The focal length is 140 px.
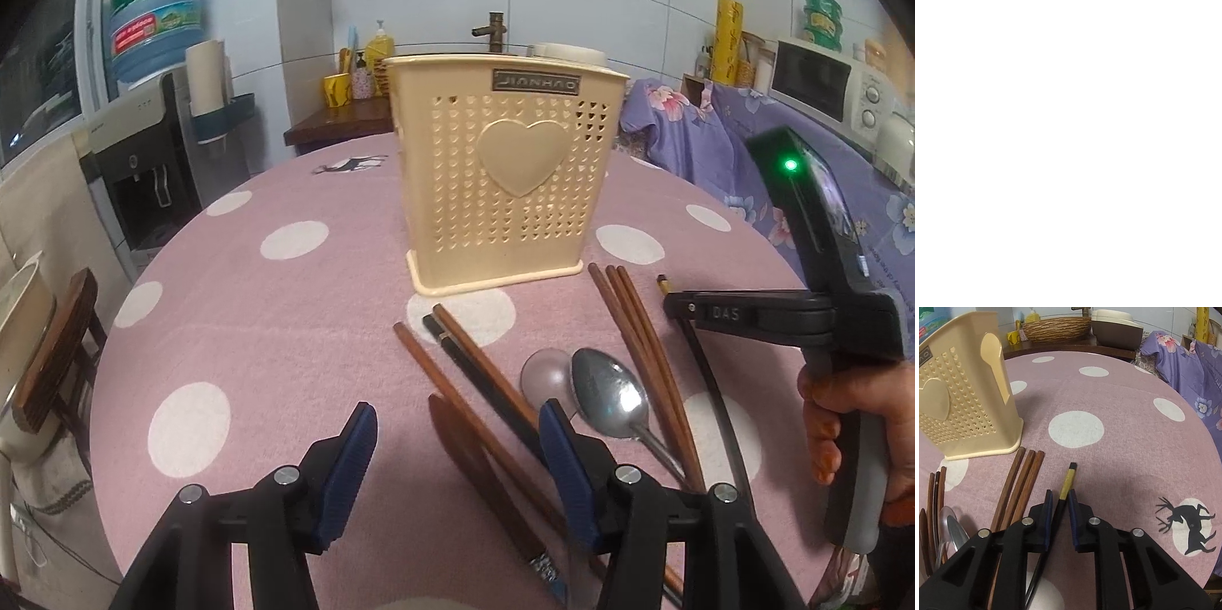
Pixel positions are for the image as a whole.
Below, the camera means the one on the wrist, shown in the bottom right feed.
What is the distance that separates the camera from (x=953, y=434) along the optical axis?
0.125 metres

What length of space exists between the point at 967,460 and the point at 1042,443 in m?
0.108

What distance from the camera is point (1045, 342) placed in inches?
20.87

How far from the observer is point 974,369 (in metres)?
0.073

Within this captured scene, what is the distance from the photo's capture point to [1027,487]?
0.433 ft

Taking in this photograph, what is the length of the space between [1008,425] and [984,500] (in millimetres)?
85

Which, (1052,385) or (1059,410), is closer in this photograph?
(1059,410)

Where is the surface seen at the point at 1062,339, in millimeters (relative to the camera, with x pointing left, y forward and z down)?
(27, 511, -573)

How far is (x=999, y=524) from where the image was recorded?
0.366ft

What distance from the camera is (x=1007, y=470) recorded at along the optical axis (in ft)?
0.487

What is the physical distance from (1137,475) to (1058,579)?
0.413 ft

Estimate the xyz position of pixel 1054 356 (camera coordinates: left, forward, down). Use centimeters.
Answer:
(4.6, 38.0, -33.4)

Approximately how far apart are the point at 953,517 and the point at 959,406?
11.1 centimetres

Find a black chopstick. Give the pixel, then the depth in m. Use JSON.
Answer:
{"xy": [1067, 482], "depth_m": 0.135}

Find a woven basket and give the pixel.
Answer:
(1057, 329)

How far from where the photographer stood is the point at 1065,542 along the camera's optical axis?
0.107 m

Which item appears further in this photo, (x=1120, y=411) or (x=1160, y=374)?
(x=1160, y=374)

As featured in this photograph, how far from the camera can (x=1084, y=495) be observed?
5.16 inches
